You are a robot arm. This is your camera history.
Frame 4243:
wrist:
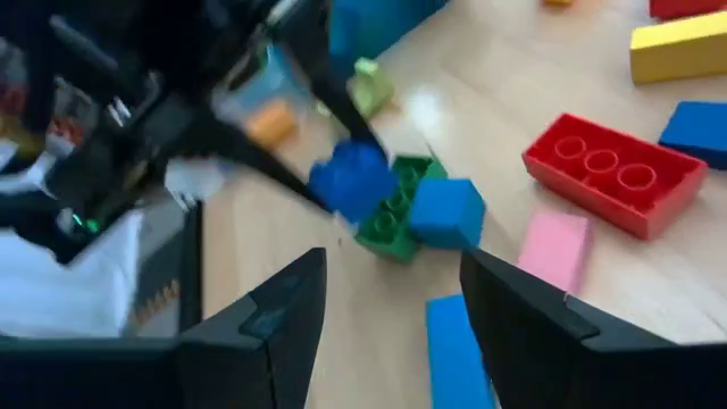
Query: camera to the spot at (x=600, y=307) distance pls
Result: 16 cm
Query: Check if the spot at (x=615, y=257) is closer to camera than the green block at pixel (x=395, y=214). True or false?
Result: true
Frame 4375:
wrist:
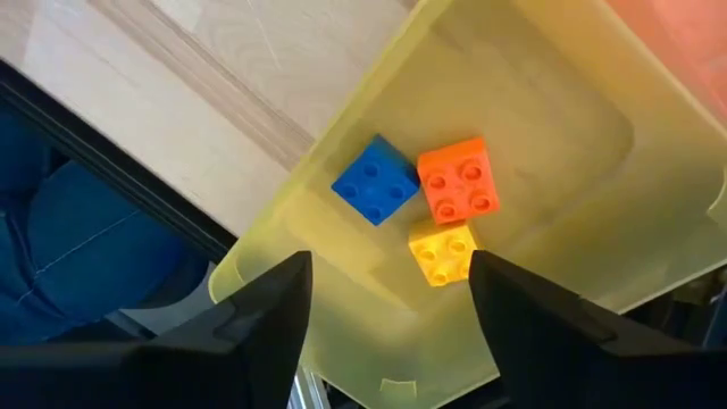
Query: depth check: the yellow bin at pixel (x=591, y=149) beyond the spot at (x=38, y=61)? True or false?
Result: false
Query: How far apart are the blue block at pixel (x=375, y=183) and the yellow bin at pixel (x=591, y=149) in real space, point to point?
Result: 10 cm
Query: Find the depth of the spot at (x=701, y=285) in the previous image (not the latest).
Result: 14 cm
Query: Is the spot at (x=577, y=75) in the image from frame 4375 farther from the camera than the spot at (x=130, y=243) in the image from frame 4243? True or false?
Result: false
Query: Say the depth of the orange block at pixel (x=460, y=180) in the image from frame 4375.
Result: 17 cm
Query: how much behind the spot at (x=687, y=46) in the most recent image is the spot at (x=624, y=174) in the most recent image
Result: 3 cm
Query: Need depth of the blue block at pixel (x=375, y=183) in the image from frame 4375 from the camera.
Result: 17 cm
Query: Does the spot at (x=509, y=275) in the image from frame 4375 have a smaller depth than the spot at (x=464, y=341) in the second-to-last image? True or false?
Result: true
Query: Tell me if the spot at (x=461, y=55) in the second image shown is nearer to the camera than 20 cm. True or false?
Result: true
